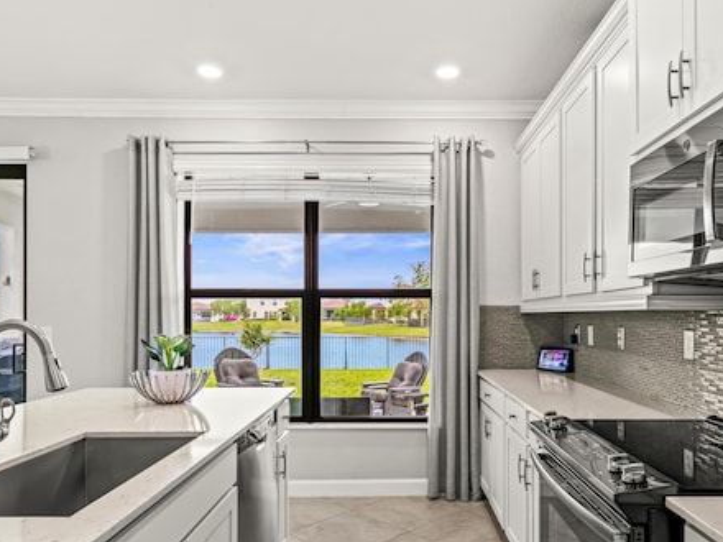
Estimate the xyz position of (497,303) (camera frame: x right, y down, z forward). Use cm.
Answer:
(91, 22, 429)

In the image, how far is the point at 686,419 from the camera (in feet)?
7.36

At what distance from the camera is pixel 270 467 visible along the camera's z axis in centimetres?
261

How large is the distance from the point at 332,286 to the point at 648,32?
114 inches

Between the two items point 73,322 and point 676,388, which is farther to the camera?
point 73,322

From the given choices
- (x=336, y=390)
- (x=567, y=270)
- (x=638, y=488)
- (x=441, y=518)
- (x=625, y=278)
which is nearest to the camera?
(x=638, y=488)

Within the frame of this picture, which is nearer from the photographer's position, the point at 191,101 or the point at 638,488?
the point at 638,488

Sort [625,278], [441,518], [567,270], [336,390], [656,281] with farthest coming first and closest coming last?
[336,390] > [441,518] > [567,270] > [625,278] > [656,281]

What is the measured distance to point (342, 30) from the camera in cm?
323

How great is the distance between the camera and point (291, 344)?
14.7 ft

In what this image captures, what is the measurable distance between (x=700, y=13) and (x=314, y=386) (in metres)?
3.39

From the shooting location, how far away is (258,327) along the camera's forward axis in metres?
4.49

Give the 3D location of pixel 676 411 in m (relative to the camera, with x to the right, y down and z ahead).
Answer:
(1.25, 0.56, 2.49)

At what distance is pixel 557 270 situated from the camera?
3286 millimetres

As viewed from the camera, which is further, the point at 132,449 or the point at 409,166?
the point at 409,166

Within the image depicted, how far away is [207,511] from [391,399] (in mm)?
2734

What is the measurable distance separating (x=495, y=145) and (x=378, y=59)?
113 centimetres

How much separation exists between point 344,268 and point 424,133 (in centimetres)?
106

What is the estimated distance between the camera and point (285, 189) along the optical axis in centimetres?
437

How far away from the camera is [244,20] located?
10.3 feet

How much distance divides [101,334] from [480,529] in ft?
8.86

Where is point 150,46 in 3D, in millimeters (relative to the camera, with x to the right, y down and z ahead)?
(-1088, -1160, 3482)

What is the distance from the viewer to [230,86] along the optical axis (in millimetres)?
4047
